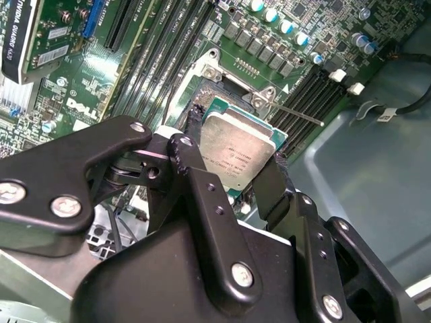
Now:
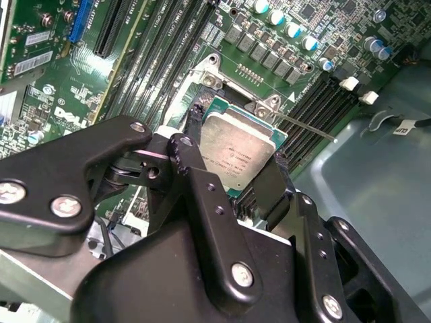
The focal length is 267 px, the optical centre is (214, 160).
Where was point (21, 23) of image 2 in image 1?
[46, 19]
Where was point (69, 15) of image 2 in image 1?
[83, 12]
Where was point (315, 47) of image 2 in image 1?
[306, 42]
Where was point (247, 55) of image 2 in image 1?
[244, 50]
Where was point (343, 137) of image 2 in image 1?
[334, 126]
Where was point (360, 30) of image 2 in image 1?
[347, 27]
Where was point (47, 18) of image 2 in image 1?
[66, 15]
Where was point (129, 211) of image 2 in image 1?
[135, 195]
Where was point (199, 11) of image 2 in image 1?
[200, 9]
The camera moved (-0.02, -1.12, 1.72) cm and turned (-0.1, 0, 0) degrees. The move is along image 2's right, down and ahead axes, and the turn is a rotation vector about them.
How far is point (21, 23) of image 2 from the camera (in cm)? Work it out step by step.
In image 1: (46, 19)
Lens distortion: small
With the camera's turn undone = (46, 19) rotated by (0.1, 0, 0) degrees = (46, 18)
Disparity in x = 46 - 21 = 25 px
Pixels from centre = 46 - 214 = -168 px
Depth = (focal length * move right - pixels from centre * move ahead) / disparity = (267 * (-0.02) - (-168) * 1.72) / 25 = (-5.34 - (-288.96)) / 25 = 283.62 / 25 = 11.3 cm
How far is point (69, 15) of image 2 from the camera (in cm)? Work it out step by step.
In image 1: (83, 12)
Lens distortion: small
With the camera's turn undone = (83, 12) rotated by (0.1, 0, 0) degrees = (83, 11)
Disparity in x = 83 - 69 = 14 px
Pixels from centre = 83 - 214 = -131 px
Depth = (focal length * move right - pixels from centre * move ahead) / disparity = (267 * (-0.02) - (-131) * 1.72) / 14 = (-5.34 - (-225.32)) / 14 = 219.98 / 14 = 15.7 cm
